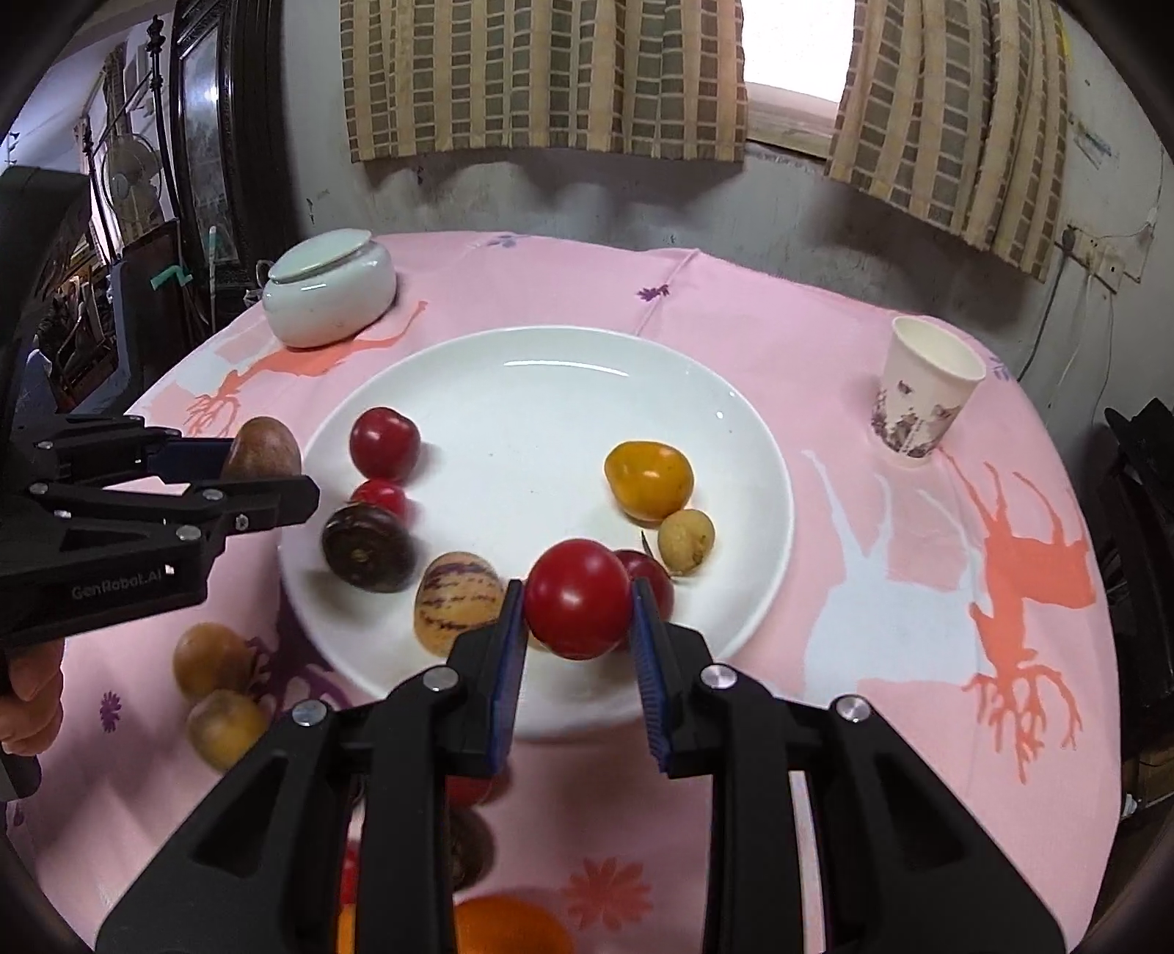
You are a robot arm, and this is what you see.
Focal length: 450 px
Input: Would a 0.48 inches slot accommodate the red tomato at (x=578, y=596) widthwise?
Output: No
